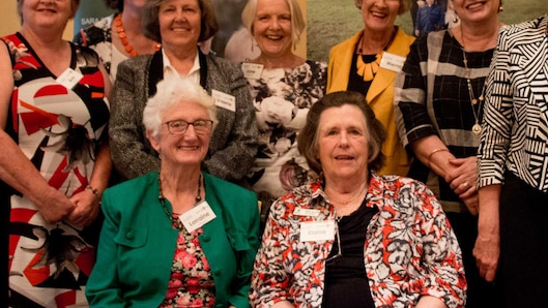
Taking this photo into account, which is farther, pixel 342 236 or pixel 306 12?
pixel 306 12

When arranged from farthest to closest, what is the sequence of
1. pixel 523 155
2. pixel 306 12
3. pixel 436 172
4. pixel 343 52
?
pixel 306 12, pixel 343 52, pixel 436 172, pixel 523 155

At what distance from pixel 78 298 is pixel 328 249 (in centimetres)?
108

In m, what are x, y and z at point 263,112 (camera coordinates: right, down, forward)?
(-0.04, -0.19, 3.03)

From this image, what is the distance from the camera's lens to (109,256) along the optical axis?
2.43 m

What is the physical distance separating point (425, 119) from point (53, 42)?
5.10 ft

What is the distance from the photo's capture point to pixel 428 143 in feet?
8.63

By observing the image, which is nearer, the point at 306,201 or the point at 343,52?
the point at 306,201

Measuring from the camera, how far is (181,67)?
2.94m

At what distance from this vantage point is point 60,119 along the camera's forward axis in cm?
274

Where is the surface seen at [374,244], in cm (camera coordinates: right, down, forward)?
(34, 31, 227)

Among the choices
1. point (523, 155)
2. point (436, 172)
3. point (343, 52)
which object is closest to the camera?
point (523, 155)

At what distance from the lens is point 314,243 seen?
2317 mm

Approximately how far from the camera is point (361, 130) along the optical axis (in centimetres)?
242

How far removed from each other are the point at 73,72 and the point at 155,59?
1.12 ft

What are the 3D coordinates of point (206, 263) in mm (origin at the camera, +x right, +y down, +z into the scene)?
(-234, 385, 2408)

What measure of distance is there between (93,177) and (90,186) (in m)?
0.05

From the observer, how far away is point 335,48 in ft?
10.8

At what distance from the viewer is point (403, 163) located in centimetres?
290

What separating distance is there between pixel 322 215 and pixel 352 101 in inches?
17.8

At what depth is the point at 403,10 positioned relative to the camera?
3.18m

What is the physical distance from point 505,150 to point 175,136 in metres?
1.16
